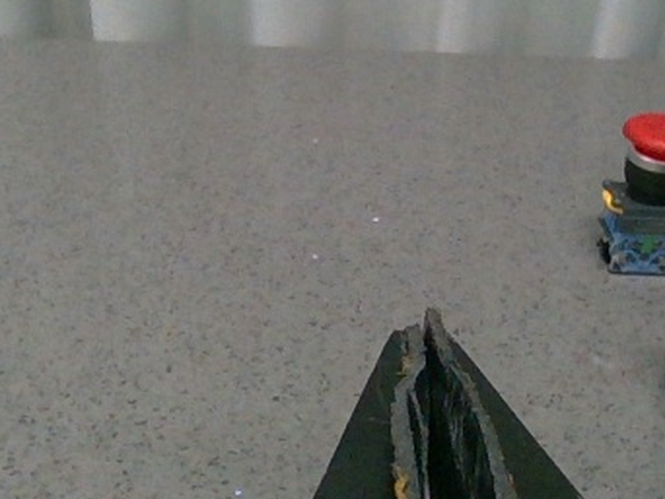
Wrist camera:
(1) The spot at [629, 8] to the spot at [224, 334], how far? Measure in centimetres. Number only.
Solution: 49.7
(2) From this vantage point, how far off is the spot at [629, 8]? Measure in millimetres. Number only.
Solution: 655
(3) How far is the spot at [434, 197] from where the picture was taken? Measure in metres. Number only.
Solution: 0.461
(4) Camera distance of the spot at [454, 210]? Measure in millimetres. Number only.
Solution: 448
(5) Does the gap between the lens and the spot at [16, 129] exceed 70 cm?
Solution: no
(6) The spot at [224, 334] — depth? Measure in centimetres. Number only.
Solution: 35.0
